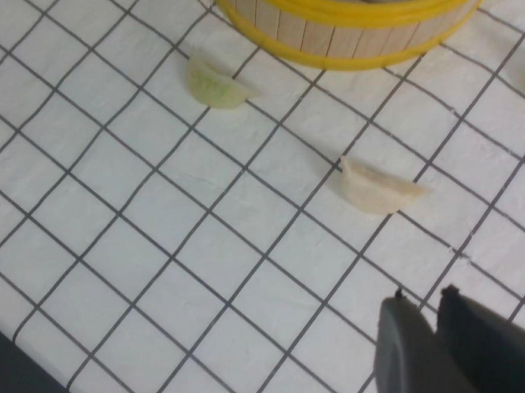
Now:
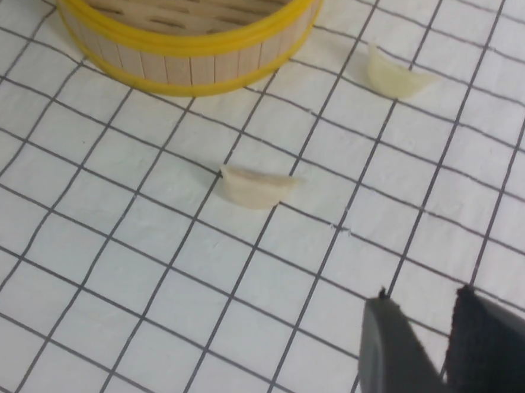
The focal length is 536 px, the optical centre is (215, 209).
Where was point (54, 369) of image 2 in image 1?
[133, 336]
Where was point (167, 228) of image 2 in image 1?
[270, 214]
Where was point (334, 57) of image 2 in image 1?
[493, 50]
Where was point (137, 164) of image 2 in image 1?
[250, 136]
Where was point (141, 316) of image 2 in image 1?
[227, 303]
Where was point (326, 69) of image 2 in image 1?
[481, 63]
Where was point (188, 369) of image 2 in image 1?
[265, 370]
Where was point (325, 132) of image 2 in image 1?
[465, 138]
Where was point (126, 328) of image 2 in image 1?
[210, 311]
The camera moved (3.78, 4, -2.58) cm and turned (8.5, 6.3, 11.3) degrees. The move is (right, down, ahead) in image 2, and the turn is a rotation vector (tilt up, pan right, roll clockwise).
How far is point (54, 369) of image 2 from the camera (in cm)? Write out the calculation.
Match in image 1: (133, 336)
Lens distortion: small
With the camera's turn undone = (133, 336) rotated by (-8.5, -6.3, -11.3) degrees = (103, 448)
Parallax in y = 448 − 369 = 79 px
Pixels from centre = 448 − 209 = 239 px
Depth = (focal length × move down − pixels from centre × move ahead) / parallax = (536 × 4 − 239 × (-2.58)) / 79 = (2144 − (-616.62)) / 79 = 2760.62 / 79 = 34.9 cm
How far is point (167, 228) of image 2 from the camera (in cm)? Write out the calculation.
Match in image 1: (270, 214)
Lens distortion: small
With the camera's turn undone = (270, 214) rotated by (-8.5, -6.3, -11.3) degrees = (219, 288)
Parallax in y = 288 − 228 = 60 px
Pixels from centre = 288 − 209 = 79 px
Depth = (focal length × move down − pixels from centre × move ahead) / parallax = (536 × 4 − 79 × (-2.58)) / 60 = (2144 − (-203.82)) / 60 = 2347.82 / 60 = 39.1 cm
